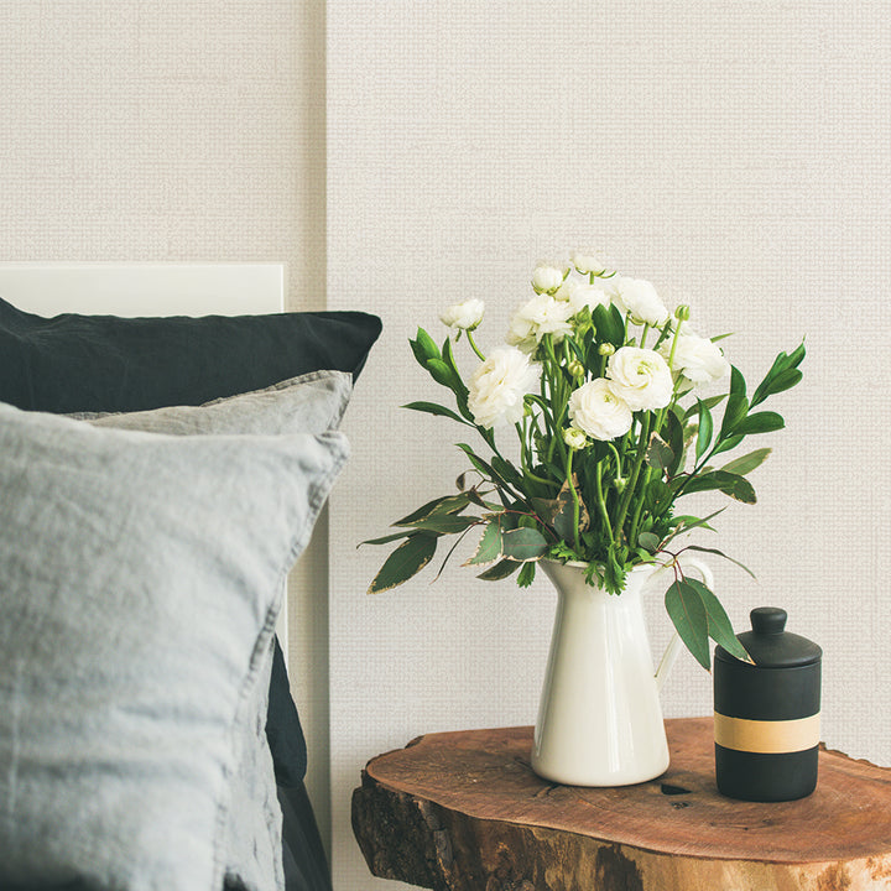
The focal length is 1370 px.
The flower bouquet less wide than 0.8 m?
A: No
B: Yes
B
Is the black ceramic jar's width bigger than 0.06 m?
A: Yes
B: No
A
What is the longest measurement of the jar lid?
0.1 m
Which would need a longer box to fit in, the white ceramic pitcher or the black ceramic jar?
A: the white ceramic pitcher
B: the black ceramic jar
A
